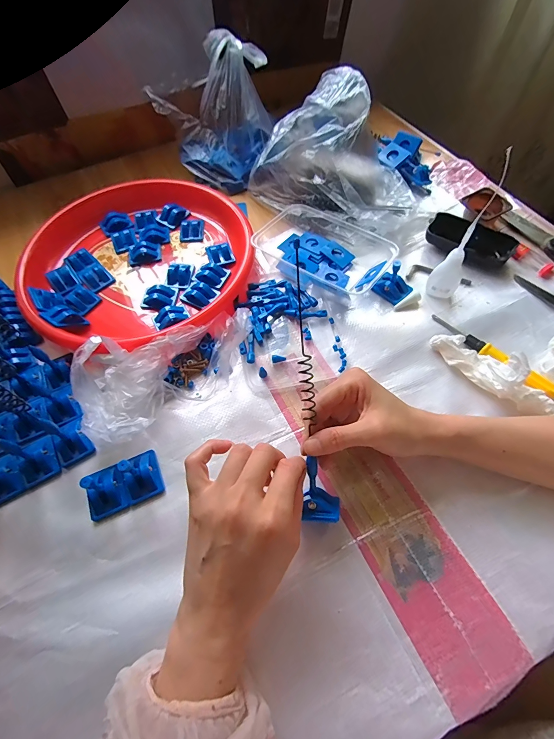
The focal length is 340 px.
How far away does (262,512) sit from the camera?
221 millimetres

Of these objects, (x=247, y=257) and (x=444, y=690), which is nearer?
(x=444, y=690)

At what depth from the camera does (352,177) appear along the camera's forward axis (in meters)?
0.533

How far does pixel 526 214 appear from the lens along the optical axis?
1.635ft

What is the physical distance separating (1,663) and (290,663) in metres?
0.226

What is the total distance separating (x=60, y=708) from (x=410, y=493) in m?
0.318

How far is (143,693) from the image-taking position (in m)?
0.205

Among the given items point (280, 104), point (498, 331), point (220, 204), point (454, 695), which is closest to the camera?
point (454, 695)

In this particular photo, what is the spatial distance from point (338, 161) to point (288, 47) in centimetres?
29.1

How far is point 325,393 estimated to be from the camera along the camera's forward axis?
0.291m

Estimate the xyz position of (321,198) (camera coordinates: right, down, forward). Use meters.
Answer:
(0.063, -0.243, 0.479)

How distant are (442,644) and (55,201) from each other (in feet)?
2.521

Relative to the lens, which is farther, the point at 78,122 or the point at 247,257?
the point at 78,122

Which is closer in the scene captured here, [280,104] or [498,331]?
[498,331]

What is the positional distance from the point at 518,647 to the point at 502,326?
0.311 m

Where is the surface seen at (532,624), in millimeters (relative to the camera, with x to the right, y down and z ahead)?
(199, 199, 264)

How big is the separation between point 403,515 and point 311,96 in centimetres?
52.1

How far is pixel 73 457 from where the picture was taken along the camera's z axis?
0.340 meters

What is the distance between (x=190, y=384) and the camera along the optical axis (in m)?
0.382

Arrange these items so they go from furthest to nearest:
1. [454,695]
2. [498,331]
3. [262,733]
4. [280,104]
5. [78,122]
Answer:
[280,104] > [78,122] > [498,331] > [454,695] > [262,733]

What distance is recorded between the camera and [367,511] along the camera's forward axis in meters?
0.308

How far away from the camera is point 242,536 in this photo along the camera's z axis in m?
0.218

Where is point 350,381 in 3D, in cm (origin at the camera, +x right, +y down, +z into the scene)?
(6.3, 1.1, 29.1)
